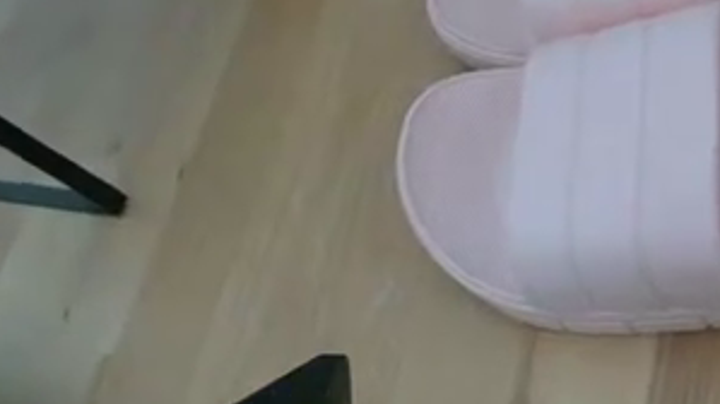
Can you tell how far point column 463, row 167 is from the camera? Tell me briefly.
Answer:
27.5 cm or so.
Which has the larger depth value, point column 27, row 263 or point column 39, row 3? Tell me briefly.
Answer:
That's point column 39, row 3.
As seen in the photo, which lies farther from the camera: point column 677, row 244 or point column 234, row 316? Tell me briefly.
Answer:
Farther: point column 234, row 316
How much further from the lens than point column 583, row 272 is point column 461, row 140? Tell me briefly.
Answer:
Something like 5.5 cm.
